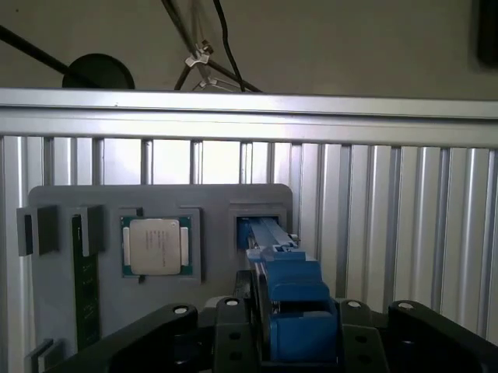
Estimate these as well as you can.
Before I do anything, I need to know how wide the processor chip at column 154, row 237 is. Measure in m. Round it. 0.04 metres wide.
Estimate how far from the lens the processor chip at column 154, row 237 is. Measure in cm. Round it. 23 centimetres or so.
